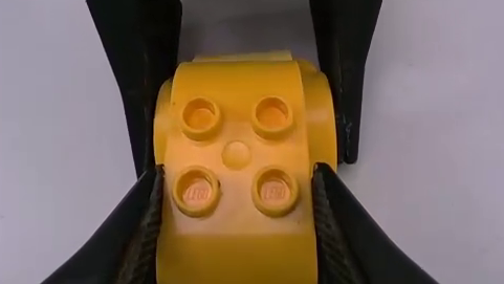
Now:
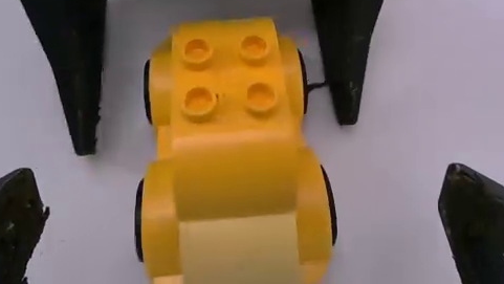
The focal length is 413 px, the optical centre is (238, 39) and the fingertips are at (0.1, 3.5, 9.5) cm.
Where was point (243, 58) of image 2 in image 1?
[258, 128]
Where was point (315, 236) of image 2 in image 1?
out of view
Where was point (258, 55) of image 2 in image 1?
[276, 126]
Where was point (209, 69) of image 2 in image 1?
[214, 139]
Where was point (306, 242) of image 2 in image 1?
out of view
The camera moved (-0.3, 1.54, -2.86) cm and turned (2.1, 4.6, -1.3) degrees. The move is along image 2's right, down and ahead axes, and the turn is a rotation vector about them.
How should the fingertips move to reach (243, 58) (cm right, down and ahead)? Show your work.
Match in image 1: (258, 128)
Lens distortion: small
With the camera's turn undone = (258, 128) rotated by (-2.1, -4.6, 1.3) degrees = (223, 144)
Disparity in y = 144 - 58 = 86 px
Pixels from centre = 144 - 39 = 105 px
Depth = (focal length × move down - pixels from centre × move ahead) / disparity = (413 × 1.54 - 105 × (-2.86)) / 86 = (636.02 - (-300.3)) / 86 = 936.32 / 86 = 10.9 cm
Right of the camera = (x - centre x) × depth / focal length = (243 - 238) × 10.9 / 413 = 0.1 cm
Down from the camera = (y - centre y) × depth / focal length = (58 - 39) × 10.9 / 413 = 0.5 cm
From the fingertips = (right, down, depth) - fingertips = (0.1, 0.5, 10.9) - (0.1, 3.5, 9.5) = (0.0, -3.0, 1.4) cm
Is that point where the fingertips would close? no
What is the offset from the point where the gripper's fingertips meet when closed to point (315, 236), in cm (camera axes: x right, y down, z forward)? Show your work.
Match in image 1: out of view, so can't triangulate
Depth ≈ 10.6 cm
Right of the camera = (x - centre x) × depth / focal length = (315 - 238) × 10.6 / 413 = 2.0 cm
Down from the camera = (y - centre y) × depth / focal length = (236 - 39) × 10.6 / 413 = 5.1 cm
From the fingertips = (right, down, depth) - fingertips = (2.0, 5.1, 10.6) - (0.1, 3.5, 9.5) = (1.9, 1.6, 1.1) cm
Is that point where the fingertips would close? no
